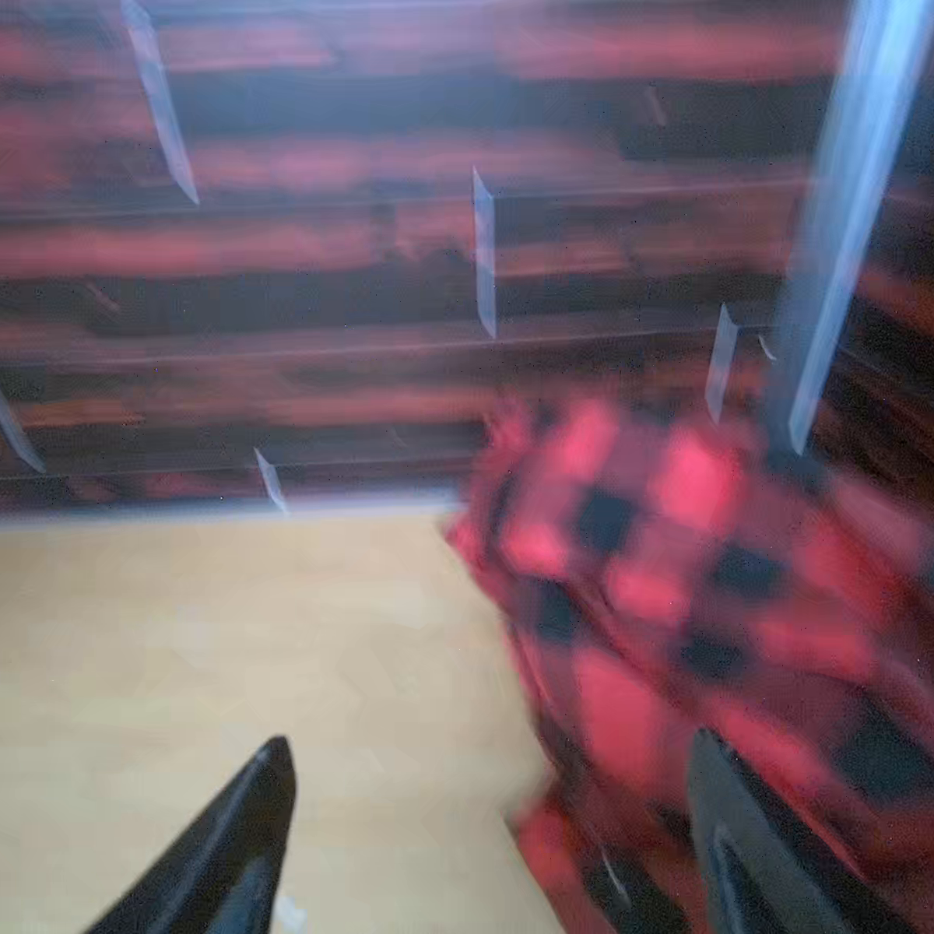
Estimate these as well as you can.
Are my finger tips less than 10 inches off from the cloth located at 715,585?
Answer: yes
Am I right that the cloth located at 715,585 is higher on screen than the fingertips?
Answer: yes
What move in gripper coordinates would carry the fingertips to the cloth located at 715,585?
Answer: 4.5 inches right, then 2.9 inches down, then 5.2 inches forward
